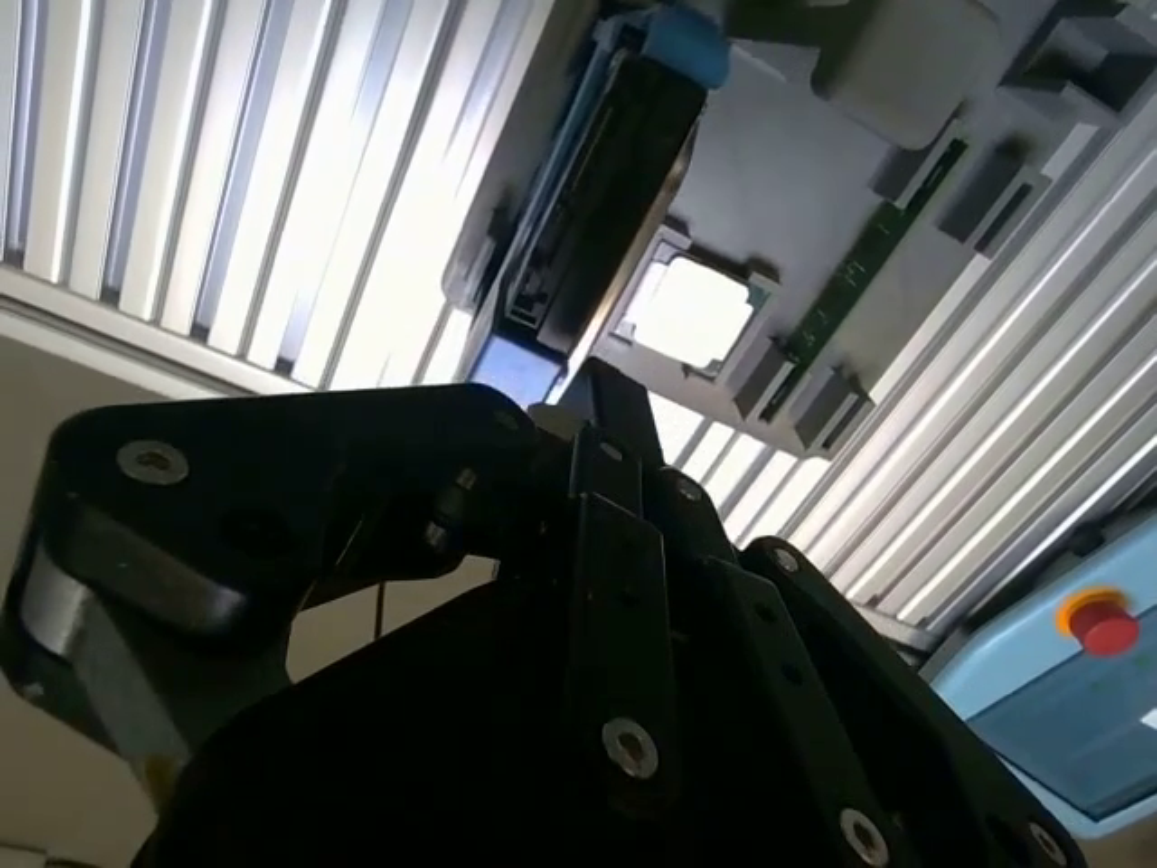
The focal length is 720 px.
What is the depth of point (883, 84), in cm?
15.3
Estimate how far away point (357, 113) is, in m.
0.284
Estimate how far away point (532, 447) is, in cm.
11.0
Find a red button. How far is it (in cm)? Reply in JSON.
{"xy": [1107, 632], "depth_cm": 37.0}
